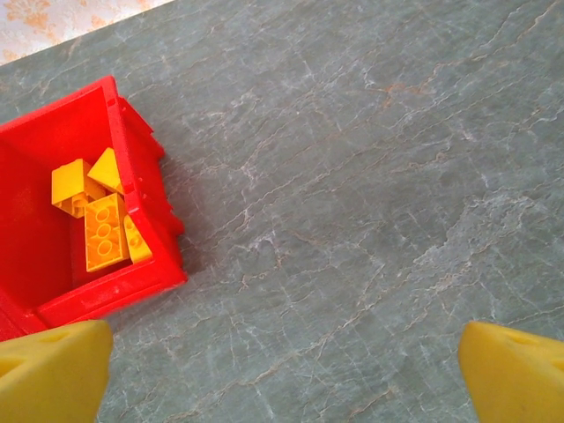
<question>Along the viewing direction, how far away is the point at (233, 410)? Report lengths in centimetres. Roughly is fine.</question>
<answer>23 centimetres.</answer>
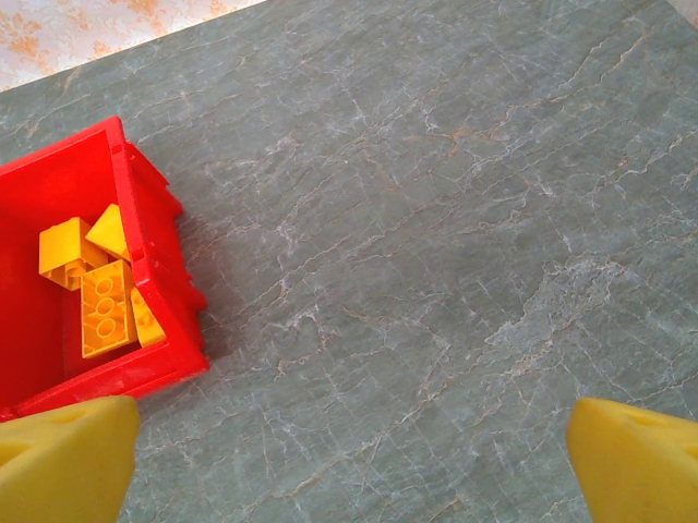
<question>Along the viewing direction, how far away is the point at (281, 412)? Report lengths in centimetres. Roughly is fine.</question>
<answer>26 centimetres.</answer>
